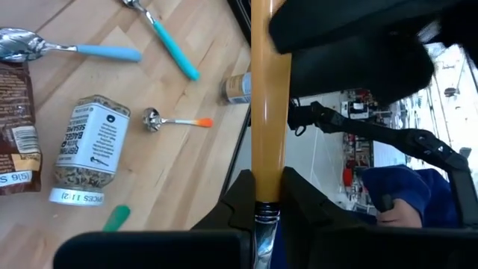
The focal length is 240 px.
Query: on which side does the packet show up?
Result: left
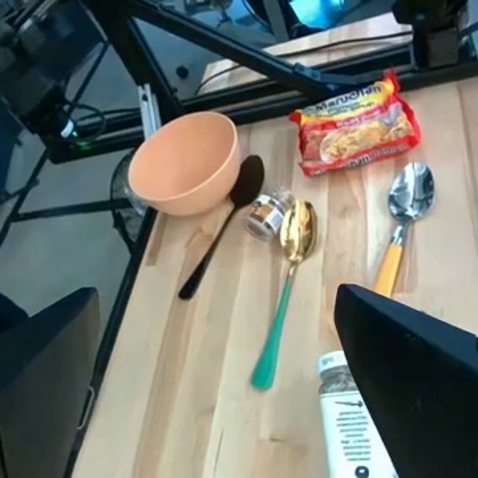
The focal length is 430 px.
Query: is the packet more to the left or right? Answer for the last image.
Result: right
